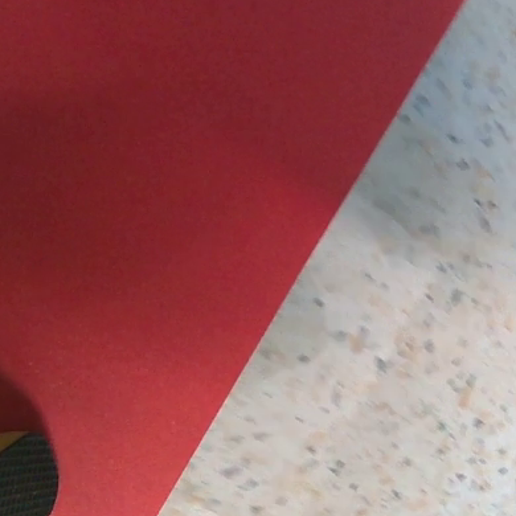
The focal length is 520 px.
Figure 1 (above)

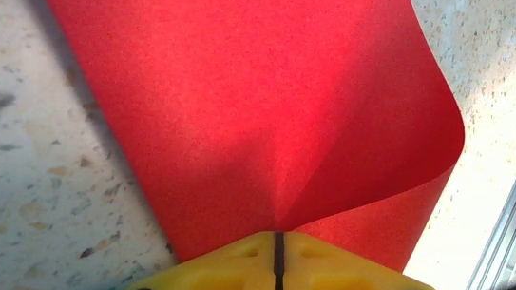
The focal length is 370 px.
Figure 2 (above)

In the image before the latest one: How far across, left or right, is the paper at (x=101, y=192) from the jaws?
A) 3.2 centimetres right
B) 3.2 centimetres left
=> B
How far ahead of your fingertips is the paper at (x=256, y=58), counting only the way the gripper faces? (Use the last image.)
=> 1.1 centimetres
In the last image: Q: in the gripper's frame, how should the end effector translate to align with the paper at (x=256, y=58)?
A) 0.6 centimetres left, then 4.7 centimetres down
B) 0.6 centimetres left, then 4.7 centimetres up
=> B
